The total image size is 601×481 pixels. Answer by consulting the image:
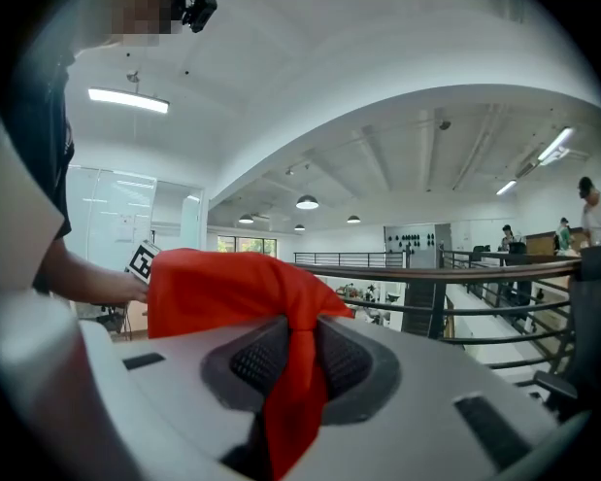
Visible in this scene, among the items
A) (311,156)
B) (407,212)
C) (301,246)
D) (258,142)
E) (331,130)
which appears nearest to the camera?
(331,130)

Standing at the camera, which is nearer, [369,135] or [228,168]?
[228,168]

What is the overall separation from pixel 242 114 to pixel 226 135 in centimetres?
69.8

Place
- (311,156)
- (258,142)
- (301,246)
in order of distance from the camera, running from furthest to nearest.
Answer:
(301,246) > (311,156) > (258,142)

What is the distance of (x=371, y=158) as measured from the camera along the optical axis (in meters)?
3.704

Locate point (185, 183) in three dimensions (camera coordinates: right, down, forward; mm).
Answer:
(-2277, -1141, 2368)

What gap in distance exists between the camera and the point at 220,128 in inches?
95.58

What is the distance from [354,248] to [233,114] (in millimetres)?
6302

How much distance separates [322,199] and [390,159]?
3.272 metres

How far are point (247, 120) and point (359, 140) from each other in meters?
2.551

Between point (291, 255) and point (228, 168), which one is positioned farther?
point (291, 255)

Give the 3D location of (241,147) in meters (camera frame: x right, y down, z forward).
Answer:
(-1.001, -1.572, 2.128)

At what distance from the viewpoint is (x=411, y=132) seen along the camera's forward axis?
7.929ft

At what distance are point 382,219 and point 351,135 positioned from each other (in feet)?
13.435

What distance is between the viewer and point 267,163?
168.4cm

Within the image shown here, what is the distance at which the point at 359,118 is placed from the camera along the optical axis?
0.949 meters

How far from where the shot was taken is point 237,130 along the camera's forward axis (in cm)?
232.3

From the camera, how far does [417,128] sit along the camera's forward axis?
2.226 meters

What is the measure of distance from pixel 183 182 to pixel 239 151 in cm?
135.7

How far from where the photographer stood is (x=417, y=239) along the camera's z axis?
18.889 ft

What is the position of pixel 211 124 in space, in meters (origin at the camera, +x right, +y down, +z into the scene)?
(-1.848, -2.386, 2.277)

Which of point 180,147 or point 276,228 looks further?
point 276,228

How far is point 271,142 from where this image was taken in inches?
61.36
